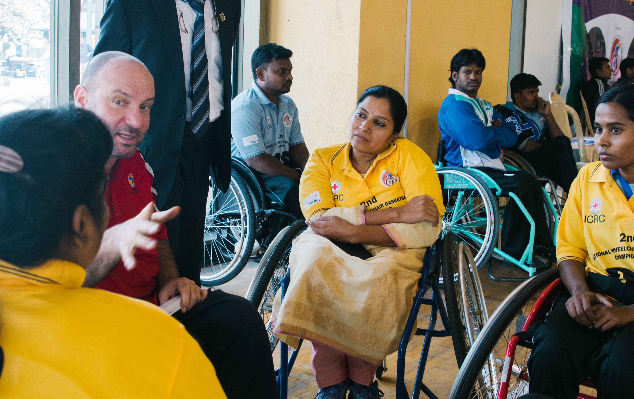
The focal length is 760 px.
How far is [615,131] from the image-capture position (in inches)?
80.0

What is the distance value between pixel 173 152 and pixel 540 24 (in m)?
4.63

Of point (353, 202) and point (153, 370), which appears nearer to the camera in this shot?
point (153, 370)

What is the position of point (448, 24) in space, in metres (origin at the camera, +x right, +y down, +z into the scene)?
(0.86, -1.14, 4.96)

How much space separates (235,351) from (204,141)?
95cm

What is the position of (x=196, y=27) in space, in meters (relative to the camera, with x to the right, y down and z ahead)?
(-0.38, -0.55, 2.47)

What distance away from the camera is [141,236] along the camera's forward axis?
1112 millimetres

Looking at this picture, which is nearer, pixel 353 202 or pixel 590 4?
pixel 353 202

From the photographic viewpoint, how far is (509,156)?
4587 millimetres

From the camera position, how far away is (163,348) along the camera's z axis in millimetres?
856

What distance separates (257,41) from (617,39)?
4275 mm

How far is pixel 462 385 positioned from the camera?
6.09 ft

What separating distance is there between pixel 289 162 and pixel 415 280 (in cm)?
211

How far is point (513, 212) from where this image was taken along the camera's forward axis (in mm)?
4344

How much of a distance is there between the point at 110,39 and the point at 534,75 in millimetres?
4460

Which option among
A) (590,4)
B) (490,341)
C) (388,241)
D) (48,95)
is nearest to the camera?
(490,341)

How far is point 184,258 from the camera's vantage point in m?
2.52

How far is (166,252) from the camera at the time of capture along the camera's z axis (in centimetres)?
190

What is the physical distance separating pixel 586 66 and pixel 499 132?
272cm

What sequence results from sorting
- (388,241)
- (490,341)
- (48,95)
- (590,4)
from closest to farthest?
(490,341)
(388,241)
(48,95)
(590,4)

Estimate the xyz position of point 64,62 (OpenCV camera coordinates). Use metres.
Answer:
(-1.12, -0.60, 3.45)

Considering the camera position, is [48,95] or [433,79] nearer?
[48,95]

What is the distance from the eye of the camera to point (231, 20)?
8.39 ft
